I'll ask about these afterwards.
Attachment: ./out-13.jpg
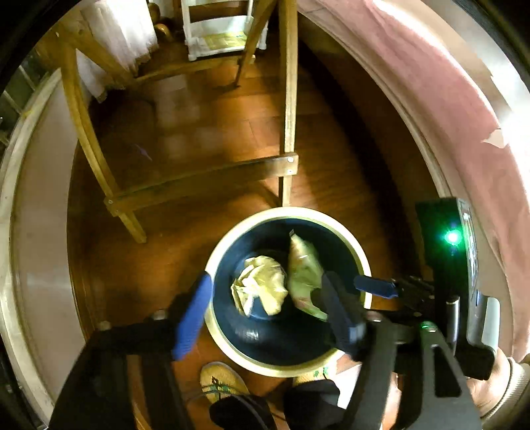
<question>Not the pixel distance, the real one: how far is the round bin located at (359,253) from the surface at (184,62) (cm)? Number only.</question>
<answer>98.0</answer>
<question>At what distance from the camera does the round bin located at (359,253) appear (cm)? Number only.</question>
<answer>27.0</answer>
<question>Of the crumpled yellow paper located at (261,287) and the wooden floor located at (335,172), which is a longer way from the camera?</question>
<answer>wooden floor</answer>
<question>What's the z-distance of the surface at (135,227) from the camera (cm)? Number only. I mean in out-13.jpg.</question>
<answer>41.7</answer>
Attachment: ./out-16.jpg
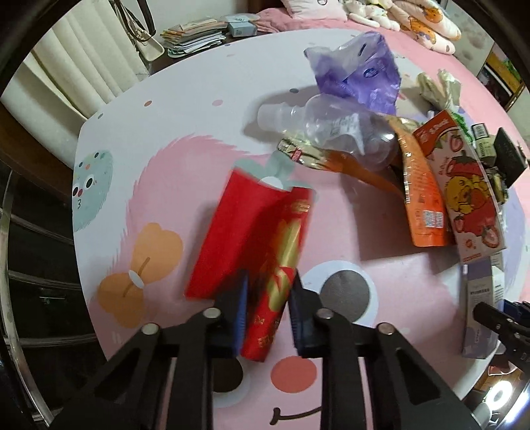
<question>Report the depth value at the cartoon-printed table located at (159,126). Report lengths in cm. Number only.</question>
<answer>19.2</answer>
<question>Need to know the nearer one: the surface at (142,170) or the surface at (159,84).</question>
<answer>surface at (142,170)</answer>
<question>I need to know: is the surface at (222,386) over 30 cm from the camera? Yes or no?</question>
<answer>no</answer>
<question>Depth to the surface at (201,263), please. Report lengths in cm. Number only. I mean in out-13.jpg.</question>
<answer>47.6</answer>
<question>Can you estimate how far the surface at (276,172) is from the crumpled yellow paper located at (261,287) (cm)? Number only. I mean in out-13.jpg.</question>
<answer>22.5</answer>
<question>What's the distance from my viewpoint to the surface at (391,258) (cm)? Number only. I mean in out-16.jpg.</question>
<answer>13.6</answer>
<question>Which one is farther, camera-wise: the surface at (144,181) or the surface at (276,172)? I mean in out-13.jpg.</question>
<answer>surface at (144,181)</answer>
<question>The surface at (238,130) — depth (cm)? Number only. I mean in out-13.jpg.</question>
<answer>58.2</answer>
